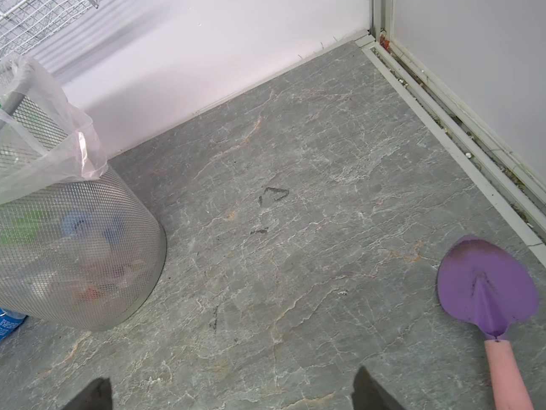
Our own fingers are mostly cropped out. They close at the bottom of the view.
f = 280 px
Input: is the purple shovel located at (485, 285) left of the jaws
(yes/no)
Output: no
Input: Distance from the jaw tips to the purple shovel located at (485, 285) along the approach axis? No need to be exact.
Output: 15 cm
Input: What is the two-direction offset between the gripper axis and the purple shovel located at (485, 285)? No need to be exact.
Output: right: 24 cm, down: 7 cm
